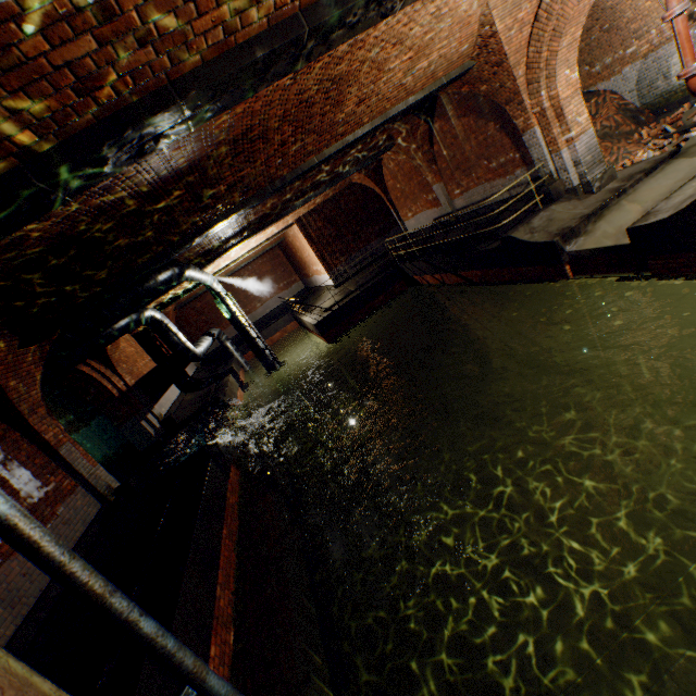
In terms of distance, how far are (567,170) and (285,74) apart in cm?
902

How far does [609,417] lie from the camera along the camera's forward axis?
9.02 metres

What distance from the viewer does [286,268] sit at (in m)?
27.3

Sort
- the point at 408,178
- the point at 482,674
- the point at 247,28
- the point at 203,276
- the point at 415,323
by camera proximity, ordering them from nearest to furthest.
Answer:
the point at 247,28, the point at 482,674, the point at 203,276, the point at 408,178, the point at 415,323

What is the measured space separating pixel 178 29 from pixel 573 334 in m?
10.6

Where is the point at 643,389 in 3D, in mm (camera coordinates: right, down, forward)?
(7271, 1031, 8570)

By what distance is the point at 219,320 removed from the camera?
2656cm

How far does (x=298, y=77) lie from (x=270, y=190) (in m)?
3.28

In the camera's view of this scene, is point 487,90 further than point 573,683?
Yes

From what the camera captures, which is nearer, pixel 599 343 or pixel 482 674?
pixel 482 674

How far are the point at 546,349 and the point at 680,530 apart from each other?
5695 mm

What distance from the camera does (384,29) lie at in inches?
192

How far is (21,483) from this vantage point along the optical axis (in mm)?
6426

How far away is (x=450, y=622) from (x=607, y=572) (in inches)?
130

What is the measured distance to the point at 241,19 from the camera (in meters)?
2.67

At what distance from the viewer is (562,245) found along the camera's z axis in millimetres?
8336

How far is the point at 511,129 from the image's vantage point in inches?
397

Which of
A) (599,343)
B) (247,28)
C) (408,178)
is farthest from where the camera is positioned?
(408,178)

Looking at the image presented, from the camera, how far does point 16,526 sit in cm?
123

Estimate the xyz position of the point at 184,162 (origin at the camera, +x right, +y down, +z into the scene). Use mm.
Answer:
(-2363, -2677, 5023)

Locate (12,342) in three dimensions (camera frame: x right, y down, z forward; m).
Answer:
(-6.41, -0.11, 6.65)

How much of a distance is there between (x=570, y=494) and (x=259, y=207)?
11689mm

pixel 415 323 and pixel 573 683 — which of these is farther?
pixel 415 323
